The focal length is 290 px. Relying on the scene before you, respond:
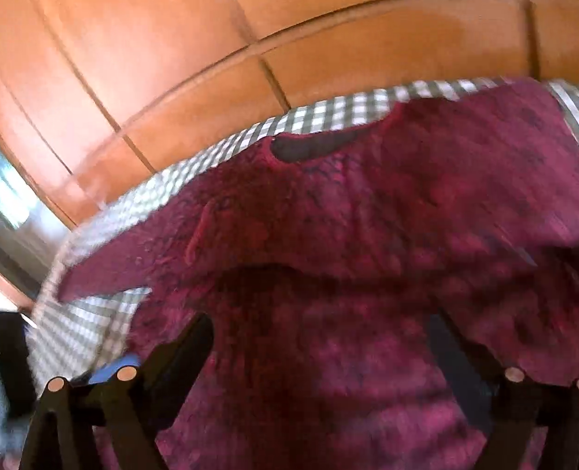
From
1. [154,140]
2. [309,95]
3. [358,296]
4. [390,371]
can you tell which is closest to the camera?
[390,371]

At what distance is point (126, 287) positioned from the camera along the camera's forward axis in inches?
11.77

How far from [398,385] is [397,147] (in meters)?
0.178

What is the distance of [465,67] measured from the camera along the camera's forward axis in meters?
0.272

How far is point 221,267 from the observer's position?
0.230 metres

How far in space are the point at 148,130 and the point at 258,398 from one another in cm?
53.5

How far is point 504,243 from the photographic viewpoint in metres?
0.125

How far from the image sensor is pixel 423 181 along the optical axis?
0.590 feet

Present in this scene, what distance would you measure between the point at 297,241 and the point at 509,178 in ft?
0.519

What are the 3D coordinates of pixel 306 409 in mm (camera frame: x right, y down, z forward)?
(7, 91, 128)

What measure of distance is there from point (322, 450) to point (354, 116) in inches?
12.63

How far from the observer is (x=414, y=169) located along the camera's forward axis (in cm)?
19.0

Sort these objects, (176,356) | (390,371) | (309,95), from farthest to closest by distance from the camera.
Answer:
(309,95), (390,371), (176,356)

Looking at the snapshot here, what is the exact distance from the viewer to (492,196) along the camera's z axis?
0.144 meters

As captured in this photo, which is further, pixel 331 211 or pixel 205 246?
pixel 205 246

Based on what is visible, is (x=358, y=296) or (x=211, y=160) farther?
(x=211, y=160)

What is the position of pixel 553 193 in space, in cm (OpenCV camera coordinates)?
(16.6, -2.8, 11.9)

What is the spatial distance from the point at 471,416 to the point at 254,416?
120 mm

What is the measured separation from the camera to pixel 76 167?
0.610 meters

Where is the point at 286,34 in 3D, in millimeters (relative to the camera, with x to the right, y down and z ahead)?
(-10, -268, 311)

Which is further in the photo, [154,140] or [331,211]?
[154,140]

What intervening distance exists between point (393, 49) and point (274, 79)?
17.4cm

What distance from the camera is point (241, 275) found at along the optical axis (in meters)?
0.213
